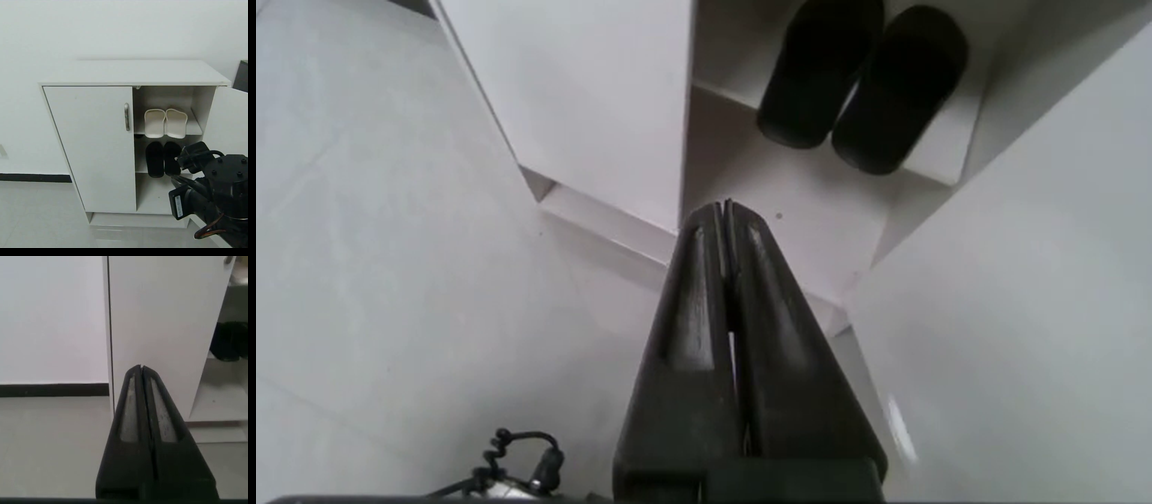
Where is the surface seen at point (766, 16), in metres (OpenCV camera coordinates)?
(0.071, -0.273, 0.564)

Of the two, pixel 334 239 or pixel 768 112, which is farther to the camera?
pixel 334 239

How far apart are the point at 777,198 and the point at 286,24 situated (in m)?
1.039

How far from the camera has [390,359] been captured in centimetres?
75.6

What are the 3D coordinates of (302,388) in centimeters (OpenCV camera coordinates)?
(-62.5, 21.4, 74.1)

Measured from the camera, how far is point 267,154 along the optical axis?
2.868ft

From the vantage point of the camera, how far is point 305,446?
2.353 feet

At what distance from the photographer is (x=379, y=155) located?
0.879 meters

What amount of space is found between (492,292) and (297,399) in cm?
33.4

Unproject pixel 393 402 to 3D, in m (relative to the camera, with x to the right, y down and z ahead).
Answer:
(-0.478, 0.231, 0.737)

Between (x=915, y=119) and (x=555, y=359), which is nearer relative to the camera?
(x=915, y=119)

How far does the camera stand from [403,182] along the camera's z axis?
0.855 m

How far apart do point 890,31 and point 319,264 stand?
0.913 meters

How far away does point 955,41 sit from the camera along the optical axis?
480 millimetres

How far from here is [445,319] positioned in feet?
2.535

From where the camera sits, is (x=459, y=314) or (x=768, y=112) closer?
(x=768, y=112)

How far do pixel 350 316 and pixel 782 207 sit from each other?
71.7 cm

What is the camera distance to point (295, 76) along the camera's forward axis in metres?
0.940

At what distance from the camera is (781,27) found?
55.6 cm

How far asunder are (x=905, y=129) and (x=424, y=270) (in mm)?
743

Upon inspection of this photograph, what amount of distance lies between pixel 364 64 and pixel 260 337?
53.4 cm
